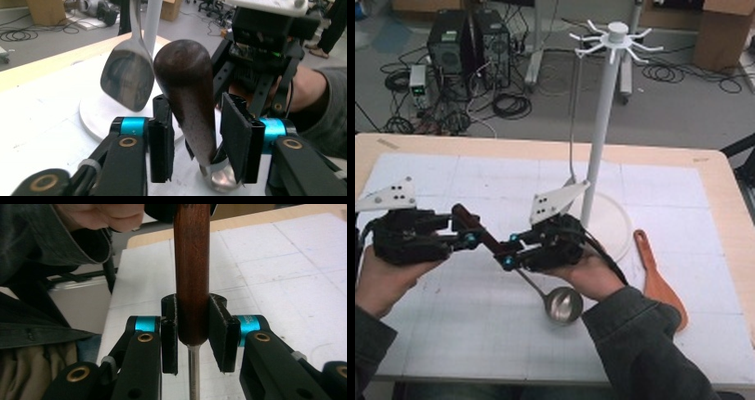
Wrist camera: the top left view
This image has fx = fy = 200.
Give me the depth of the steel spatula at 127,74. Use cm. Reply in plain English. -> The range from the camera to the steel spatula at 127,74 is 27.9 cm.
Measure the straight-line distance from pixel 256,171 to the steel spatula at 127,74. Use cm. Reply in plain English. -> distance from pixel 256,171 to the steel spatula at 127,74 is roughly 23.2 cm
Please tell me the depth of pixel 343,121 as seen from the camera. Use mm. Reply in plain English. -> Pixel 343,121 has a depth from the camera of 242 mm.
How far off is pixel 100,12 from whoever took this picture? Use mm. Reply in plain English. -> The distance between the lens and pixel 100,12 is 2175 mm.
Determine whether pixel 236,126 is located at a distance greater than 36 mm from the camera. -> Yep.
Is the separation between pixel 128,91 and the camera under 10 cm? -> Nope.
